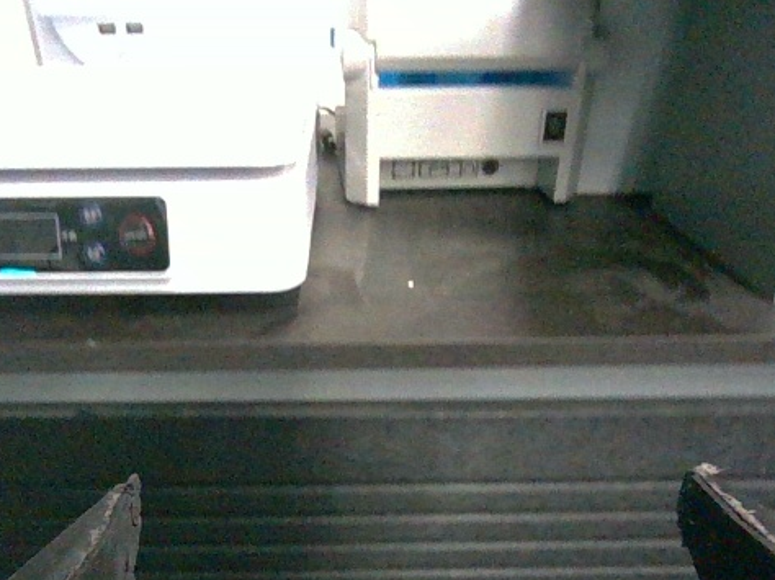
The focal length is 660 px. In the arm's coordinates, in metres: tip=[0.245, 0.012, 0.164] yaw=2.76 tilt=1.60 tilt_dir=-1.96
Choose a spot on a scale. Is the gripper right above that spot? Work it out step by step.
Scale: pixel (53, 175)
Where the gripper would land: below the image
Offset right in the image ≈ -0.144 m
Offset up in the image ≈ 0.225 m
Image right, in the arm's axes = (cos(yaw), sin(yaw)) = (cos(2.76), sin(2.76)) = (-0.928, 0.372)
Image up, in the arm's axes = (-sin(yaw), cos(yaw)) = (-0.372, -0.928)
Move = offset right × image right + offset up × image up = -0.144 × (-0.928, 0.372) + 0.225 × (-0.372, -0.928) = (0.050, -0.262) m
Goal = tip + move = (0.245, 0.012) + (0.050, -0.262) = (0.295, -0.250) m
Distance to move = √(0.050² + (-0.262)²) = 0.267 m
Lined up (within 0.02 m)? 0.267 ≥ 0.02, so no
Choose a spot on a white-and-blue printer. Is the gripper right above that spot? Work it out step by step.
White-and-blue printer: pixel (468, 69)
Where the gripper would land: below the image
Offset right in the image ≈ 0.072 m
Offset up in the image ≈ 0.409 m
Image right, in the arm's axes = (cos(yaw), sin(yaw)) = (cos(2.76), sin(2.76)) = (-0.928, 0.372)
Image up, in the arm's axes = (-sin(yaw), cos(yaw)) = (-0.372, -0.928)
Move = offset right × image right + offset up × image up = 0.072 × (-0.928, 0.372) + 0.409 × (-0.372, -0.928) = (-0.219, -0.353) m
Goal = tip + move = (0.245, 0.012) + (-0.219, -0.353) = (0.026, -0.341) m
Distance to move = √((-0.219)² + (-0.353)²) = 0.415 m
Lined up (within 0.02 m)? 0.415 ≥ 0.02, so no
